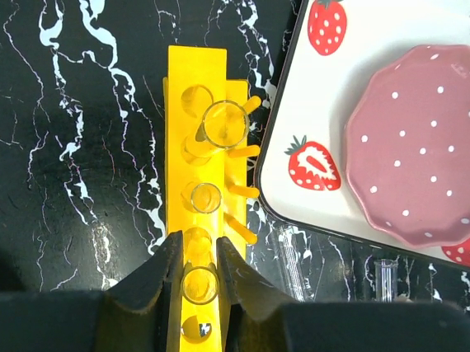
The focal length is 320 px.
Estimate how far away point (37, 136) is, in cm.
28.7
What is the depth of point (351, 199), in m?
0.33
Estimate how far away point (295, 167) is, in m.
0.32
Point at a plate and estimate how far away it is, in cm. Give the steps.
Location: (408, 125)
Endpoints: (407, 53), (407, 245)
Apparent size = 245 − 53 = 192 px
Real size ≈ 18.3 cm
Depth = focal length × real size / apparent size = 320 × 18.3 / 192 = 30.5 cm
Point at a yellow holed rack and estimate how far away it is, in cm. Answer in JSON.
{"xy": [195, 82], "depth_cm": 21.2}
